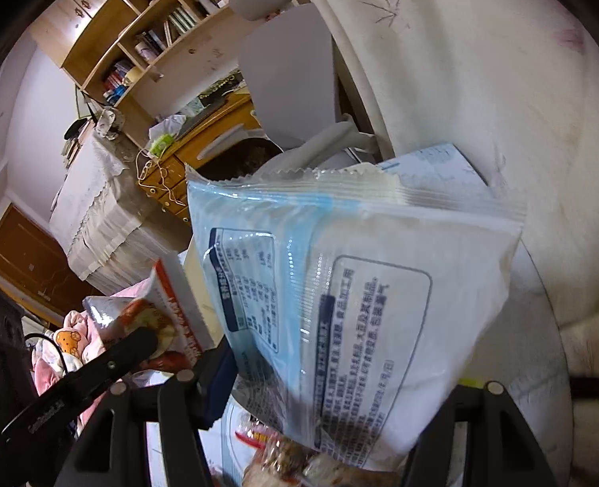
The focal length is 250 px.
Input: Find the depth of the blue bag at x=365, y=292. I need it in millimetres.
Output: about 56 mm
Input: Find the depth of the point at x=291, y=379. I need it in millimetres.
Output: about 76 mm
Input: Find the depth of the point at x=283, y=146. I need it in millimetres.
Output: about 947 mm
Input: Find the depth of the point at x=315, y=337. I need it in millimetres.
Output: about 65 mm
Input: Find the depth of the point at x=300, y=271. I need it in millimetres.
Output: about 64 mm
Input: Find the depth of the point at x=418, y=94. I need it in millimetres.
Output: about 284 mm
